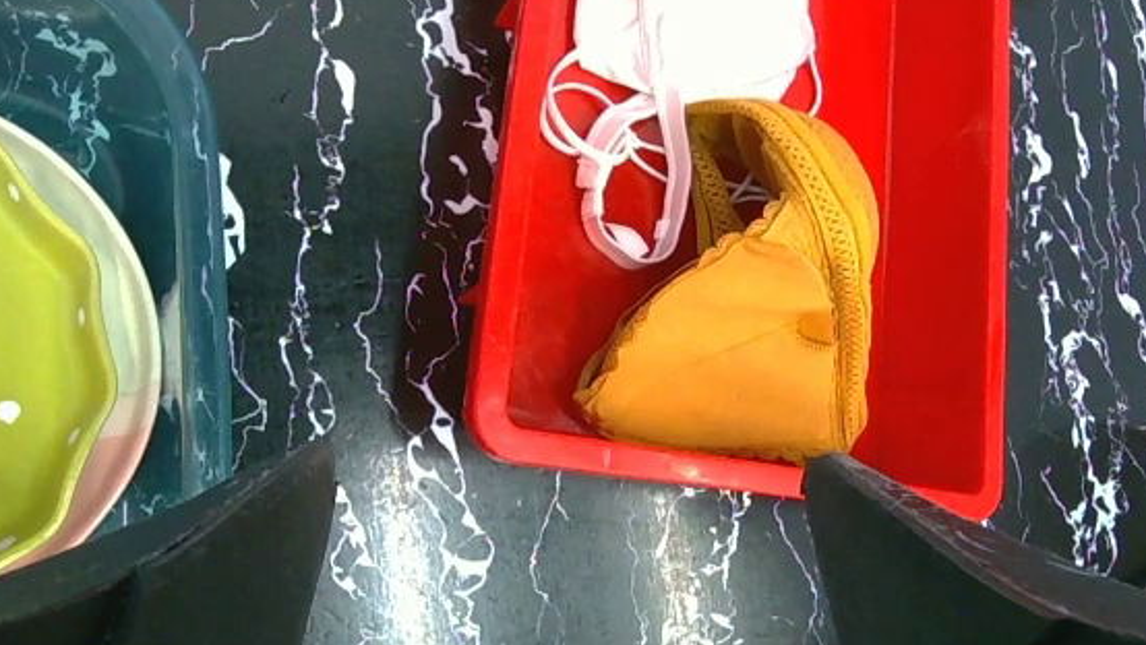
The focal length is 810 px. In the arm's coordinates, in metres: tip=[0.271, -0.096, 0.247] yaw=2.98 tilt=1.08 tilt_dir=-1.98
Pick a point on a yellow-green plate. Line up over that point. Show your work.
Yellow-green plate: at (13, 331)
Going straight down, the gripper lands at: (355, 475)
Offset right in the image ≈ -0.130 m
Offset up in the image ≈ 0.049 m
Image right, in the arm's axes = (cos(yaw), sin(yaw)) = (cos(2.98), sin(2.98)) = (-0.987, 0.161)
Image up, in the arm's axes = (-sin(yaw), cos(yaw)) = (-0.161, -0.987)
Move = offset right * image right + offset up * image up = -0.130 * (-0.987, 0.161) + 0.049 * (-0.161, -0.987) = (0.120, -0.069) m
Target = tip + move = (0.271, -0.096) + (0.120, -0.069) = (0.391, -0.165) m
Distance to move = sqrt(0.120^2 + (-0.069)^2) = 0.138 m
Already lined up (within 0.02 m)? 0.138 >= 0.02, so no
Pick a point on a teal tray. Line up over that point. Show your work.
Teal tray: at (168, 125)
Going straight down, the gripper lands at: (355, 475)
Offset right in the image ≈ -0.083 m
Offset up in the image ≈ 0.116 m
Image right, in the arm's axes = (cos(yaw), sin(yaw)) = (cos(2.98), sin(2.98)) = (-0.987, 0.161)
Image up, in the arm's axes = (-sin(yaw), cos(yaw)) = (-0.161, -0.987)
Move = offset right * image right + offset up * image up = -0.083 * (-0.987, 0.161) + 0.116 * (-0.161, -0.987) = (0.063, -0.128) m
Target = tip + move = (0.271, -0.096) + (0.063, -0.128) = (0.334, -0.224) m
Distance to move = sqrt(0.063^2 + (-0.128)^2) = 0.143 m
Already lined up (within 0.02 m)? 0.143 >= 0.02, so no
